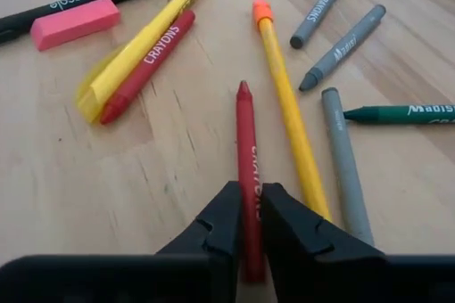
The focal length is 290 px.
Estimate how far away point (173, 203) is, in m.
0.109
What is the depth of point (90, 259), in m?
0.036
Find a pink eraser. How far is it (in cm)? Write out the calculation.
Location: (75, 22)
Edge pixels: (31, 37), (117, 8)
Span in pixels = sqrt((117 - 31)^2 + (37 - 8)^2) = 91 px
Physical span ≈ 4.9 cm
Distance = focal length * physical span / span in pixels = 290 * 4.9 / 91 = 15.6 cm
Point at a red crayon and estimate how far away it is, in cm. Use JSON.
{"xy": [248, 161], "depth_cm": 11.4}
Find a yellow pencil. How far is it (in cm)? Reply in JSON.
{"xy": [290, 116], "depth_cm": 12.6}
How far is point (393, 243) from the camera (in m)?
0.102
